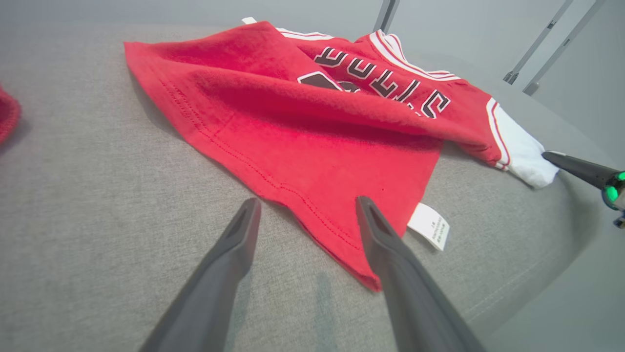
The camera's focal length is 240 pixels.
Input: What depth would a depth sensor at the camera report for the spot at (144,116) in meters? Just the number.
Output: 0.179
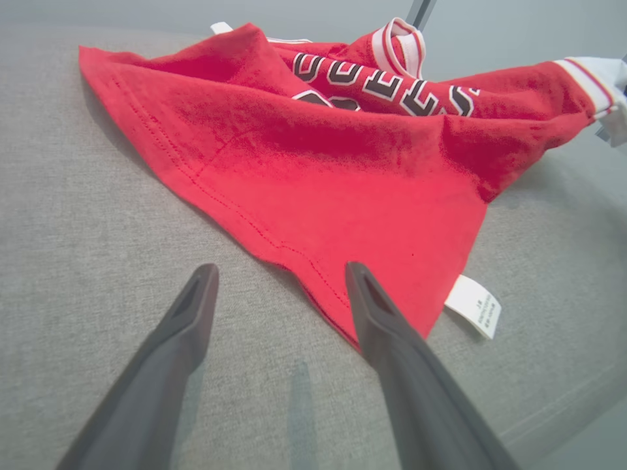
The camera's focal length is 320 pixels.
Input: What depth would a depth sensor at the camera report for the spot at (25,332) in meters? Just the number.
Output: 0.109
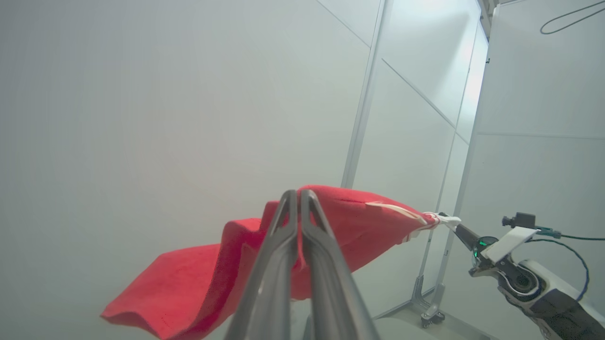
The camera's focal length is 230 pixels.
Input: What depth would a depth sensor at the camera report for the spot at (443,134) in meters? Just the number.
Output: 1.017
